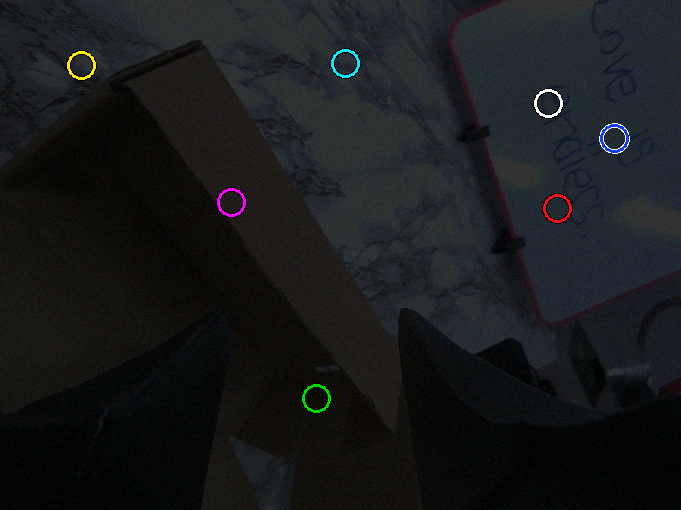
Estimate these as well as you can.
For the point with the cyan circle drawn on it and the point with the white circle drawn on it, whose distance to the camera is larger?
the point with the white circle drawn on it

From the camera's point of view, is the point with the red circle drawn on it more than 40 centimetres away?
yep

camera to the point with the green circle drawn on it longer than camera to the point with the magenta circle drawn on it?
yep

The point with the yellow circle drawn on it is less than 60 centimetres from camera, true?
yep

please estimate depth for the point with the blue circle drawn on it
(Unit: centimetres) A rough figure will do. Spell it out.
fifty-eight centimetres

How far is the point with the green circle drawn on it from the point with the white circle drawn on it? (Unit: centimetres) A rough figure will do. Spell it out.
forty-eight centimetres

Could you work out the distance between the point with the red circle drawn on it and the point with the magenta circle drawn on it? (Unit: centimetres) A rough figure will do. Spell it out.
fifty-four centimetres

